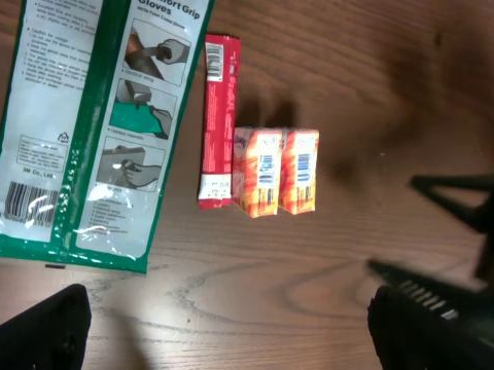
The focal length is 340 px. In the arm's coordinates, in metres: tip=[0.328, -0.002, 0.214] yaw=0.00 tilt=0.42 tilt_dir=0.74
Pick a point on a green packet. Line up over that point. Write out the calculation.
Green packet: pixel (106, 51)
Spot straight below the gripper: (150, 183)
Gap right in the image ≈ -0.032 m
Gap up in the image ≈ 0.106 m
Image right, in the arm's axes = (cos(yaw), sin(yaw)) = (cos(0.00), sin(0.00)) = (1.000, 0.000)
Image up, in the arm's axes = (-sin(yaw), cos(yaw)) = (0.000, 1.000)
Move = gap right × image right + gap up × image up = -0.032 × (1.000, 0.000) + 0.106 × (0.000, 1.000) = (-0.032, 0.106) m
Goal = tip + move = (0.328, -0.002) + (-0.032, 0.106) = (0.296, 0.104) m
Length of the move = √((-0.032)² + 0.106²) = 0.111 m
Lined up already (within 0.02 m)? 0.111 ≥ 0.02, so no
